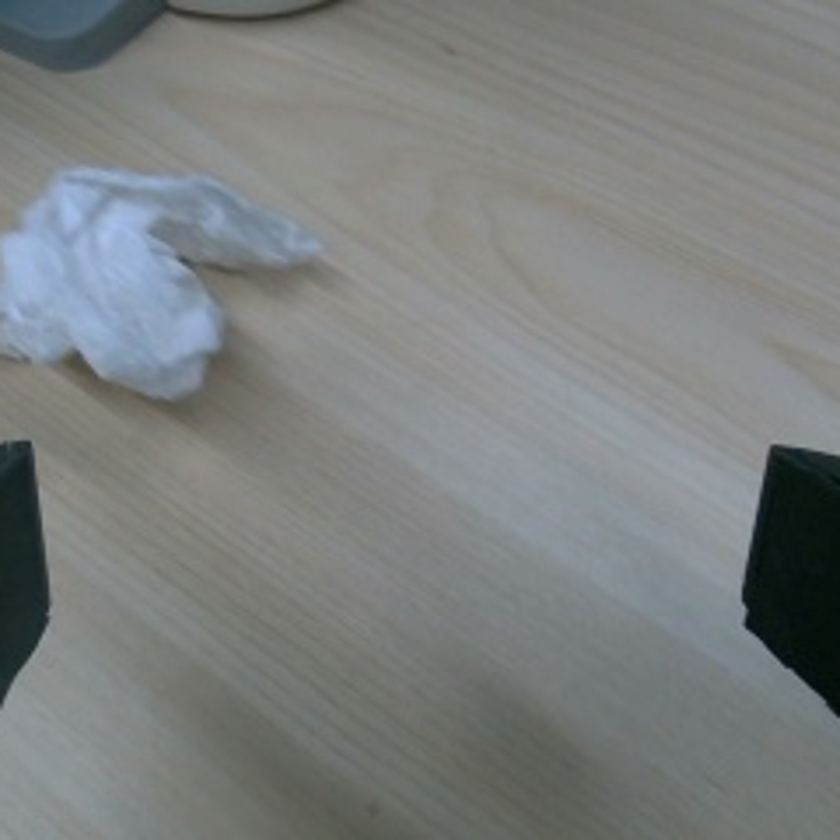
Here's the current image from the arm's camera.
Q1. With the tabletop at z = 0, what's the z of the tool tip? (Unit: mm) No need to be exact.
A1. 32

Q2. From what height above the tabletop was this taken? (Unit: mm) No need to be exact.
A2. 134

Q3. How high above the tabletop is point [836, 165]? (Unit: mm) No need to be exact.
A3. 0

